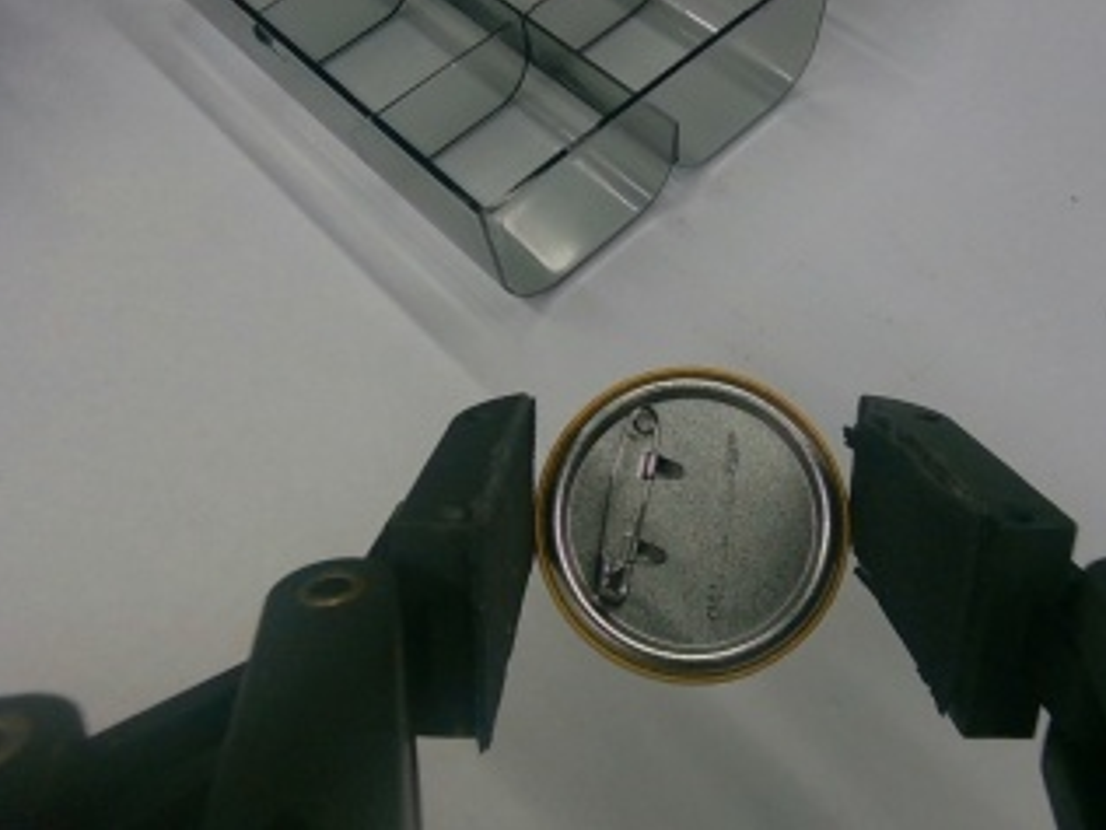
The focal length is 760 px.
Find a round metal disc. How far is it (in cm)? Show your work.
Position in the image: (691, 495)
Opposite edges: (693, 369), (693, 681)
Apparent size = 681 − 369 = 312 px
True size ≈ 4.0 cm
Depth = focal length × true size / apparent size = 760 × 4.0 / 312 = 9.7 cm
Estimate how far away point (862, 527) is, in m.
0.096
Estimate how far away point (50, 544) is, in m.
0.184
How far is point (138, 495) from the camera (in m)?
0.188
